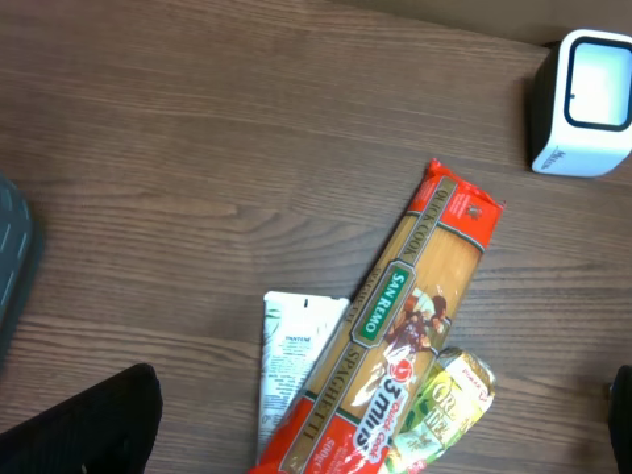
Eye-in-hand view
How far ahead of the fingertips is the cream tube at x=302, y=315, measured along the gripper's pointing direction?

0.233 m along the approach axis.

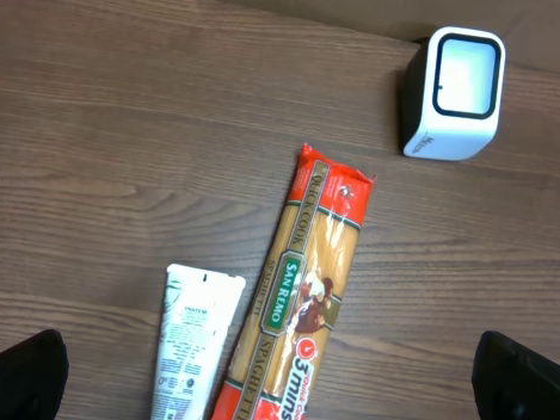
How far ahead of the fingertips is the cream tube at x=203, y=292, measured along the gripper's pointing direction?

0.229 m along the approach axis.

